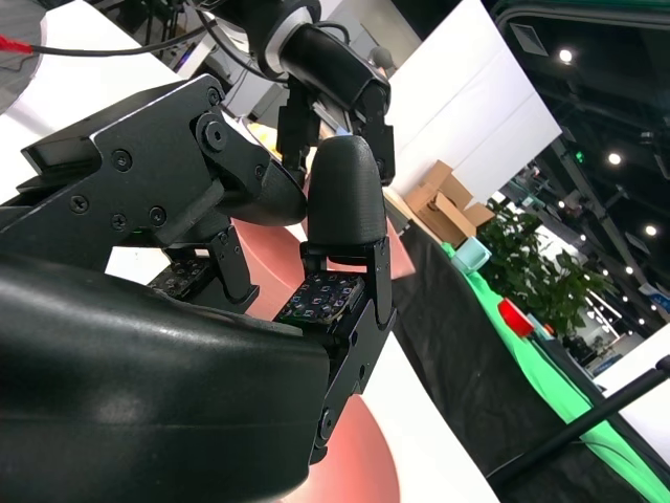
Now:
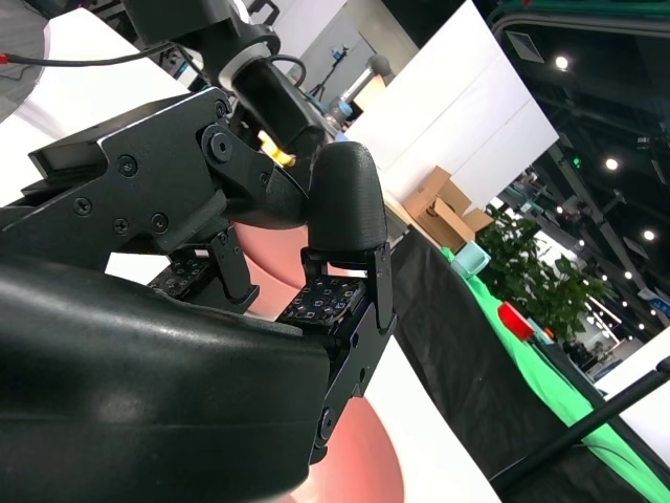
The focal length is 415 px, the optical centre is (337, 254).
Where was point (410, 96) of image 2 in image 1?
[412, 90]
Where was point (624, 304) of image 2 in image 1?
[625, 299]
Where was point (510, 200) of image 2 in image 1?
[512, 194]
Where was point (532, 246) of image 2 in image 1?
[533, 241]
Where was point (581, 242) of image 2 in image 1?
[582, 237]
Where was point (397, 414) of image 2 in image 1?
[394, 412]
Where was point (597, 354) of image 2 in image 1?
[596, 349]
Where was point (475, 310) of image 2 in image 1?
[475, 306]
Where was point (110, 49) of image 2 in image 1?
[109, 43]
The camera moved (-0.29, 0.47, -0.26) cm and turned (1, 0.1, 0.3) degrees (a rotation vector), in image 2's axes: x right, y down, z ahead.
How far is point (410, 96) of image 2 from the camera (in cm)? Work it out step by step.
In image 1: (412, 90)
Lens distortion: small
With the camera's turn undone = (412, 90) rotated by (-1, -0.1, -0.3) degrees = (410, 98)
Disparity in y = 98 - 96 = 2 px, too small to triangulate
Depth by eye ~ 234.2 cm
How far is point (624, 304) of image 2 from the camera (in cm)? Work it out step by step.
In image 1: (625, 299)
Lens distortion: small
With the camera's turn undone = (625, 299) rotated by (-1, -0.1, -0.3) degrees = (625, 305)
Disparity in x = 625 - 624 = 1 px, too small to triangulate
Depth by eye ~ 502.7 cm
